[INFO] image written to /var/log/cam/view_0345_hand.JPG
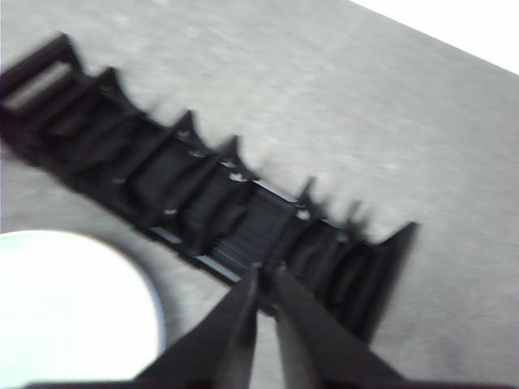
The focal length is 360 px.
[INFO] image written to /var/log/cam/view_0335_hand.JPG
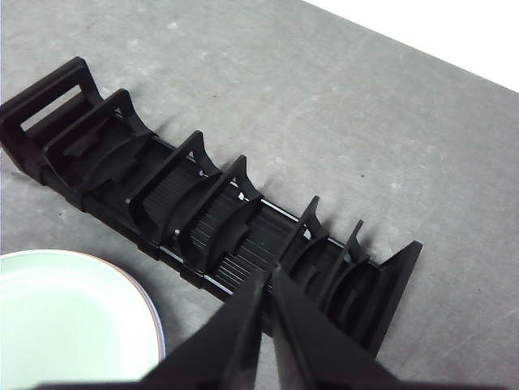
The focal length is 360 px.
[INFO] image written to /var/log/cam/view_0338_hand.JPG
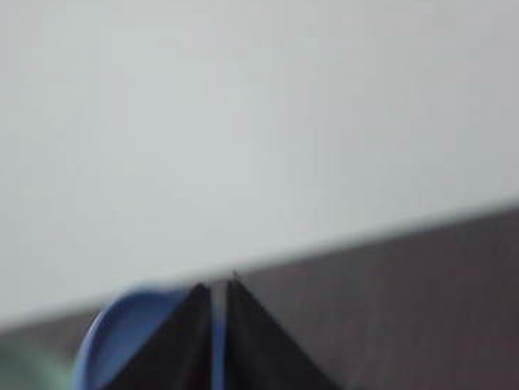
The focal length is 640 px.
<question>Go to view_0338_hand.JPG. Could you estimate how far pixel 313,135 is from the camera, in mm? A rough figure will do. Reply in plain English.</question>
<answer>The image puts pixel 313,135 at a depth of 782 mm.</answer>
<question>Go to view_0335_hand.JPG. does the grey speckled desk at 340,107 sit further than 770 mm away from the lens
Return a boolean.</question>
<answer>false</answer>
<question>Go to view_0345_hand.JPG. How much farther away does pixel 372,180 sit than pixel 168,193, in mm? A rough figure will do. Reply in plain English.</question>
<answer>The extra depth of pixel 372,180 over pixel 168,193 is 69 mm.</answer>
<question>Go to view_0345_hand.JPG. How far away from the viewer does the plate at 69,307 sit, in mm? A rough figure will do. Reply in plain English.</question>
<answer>The plate at 69,307 has a depth from the camera of 313 mm.</answer>
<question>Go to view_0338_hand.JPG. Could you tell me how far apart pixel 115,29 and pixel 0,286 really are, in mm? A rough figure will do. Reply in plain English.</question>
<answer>Pixel 115,29 and pixel 0,286 sit about 454 mm from each other.</answer>
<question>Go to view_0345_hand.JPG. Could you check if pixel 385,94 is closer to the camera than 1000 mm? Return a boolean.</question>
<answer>true</answer>
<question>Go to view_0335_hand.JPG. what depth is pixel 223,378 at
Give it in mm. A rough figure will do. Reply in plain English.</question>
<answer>Pixel 223,378 has a depth from the camera of 66 mm.</answer>
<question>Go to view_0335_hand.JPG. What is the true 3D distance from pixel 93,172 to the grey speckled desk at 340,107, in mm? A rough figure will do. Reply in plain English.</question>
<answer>From pixel 93,172 to the grey speckled desk at 340,107 it is 326 mm.</answer>
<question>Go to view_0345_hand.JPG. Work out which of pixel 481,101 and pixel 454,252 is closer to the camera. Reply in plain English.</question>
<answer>Of the two, pixel 481,101 and pixel 454,252, the one nearest the camera is pixel 454,252.</answer>
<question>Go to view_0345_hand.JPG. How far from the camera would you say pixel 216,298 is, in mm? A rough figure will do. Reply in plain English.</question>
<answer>Pixel 216,298 is at a depth of 336 mm.</answer>
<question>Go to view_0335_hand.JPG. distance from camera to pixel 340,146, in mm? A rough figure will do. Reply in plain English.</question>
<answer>Pixel 340,146 has a depth from the camera of 469 mm.</answer>
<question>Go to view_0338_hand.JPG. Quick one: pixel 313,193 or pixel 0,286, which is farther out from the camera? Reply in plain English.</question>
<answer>Between pixel 0,286 and pixel 313,193, the more distant from the lens is pixel 0,286.</answer>
